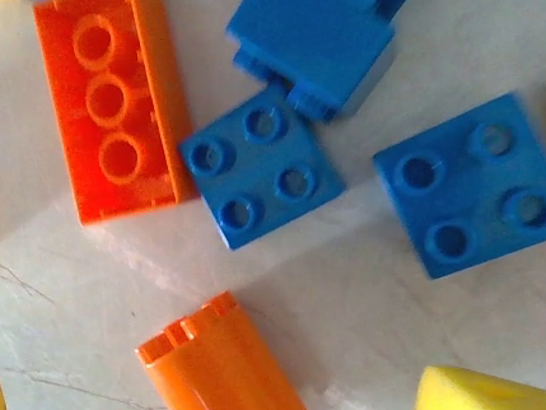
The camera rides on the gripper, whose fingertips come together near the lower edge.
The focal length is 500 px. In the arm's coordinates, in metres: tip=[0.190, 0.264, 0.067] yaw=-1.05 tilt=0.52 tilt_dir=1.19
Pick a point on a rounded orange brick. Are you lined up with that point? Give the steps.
Rounded orange brick: pixel (225, 397)
Where the gripper would land: (272, 316)
Gap right in the image ≈ -0.006 m
Gap up in the image ≈ -0.015 m
Image right, in the arm's axes = (cos(yaw), sin(yaw)) = (cos(-1.05), sin(-1.05)) = (0.498, -0.867)
Image up, in the arm's axes = (-sin(yaw), cos(yaw)) = (0.867, 0.498)
Move = gap right × image right + gap up × image up = -0.006 × (0.498, -0.867) + (-0.015) × (0.867, 0.498) = (-0.016, -0.002) m
Goal = tip + move = (0.190, 0.264) + (-0.016, -0.002) = (0.174, 0.262) m
Distance to move = √((-0.016)² + (-0.002)²) = 0.016 m
Lined up (within 0.02 m)? 0.016 < 0.02, so yes
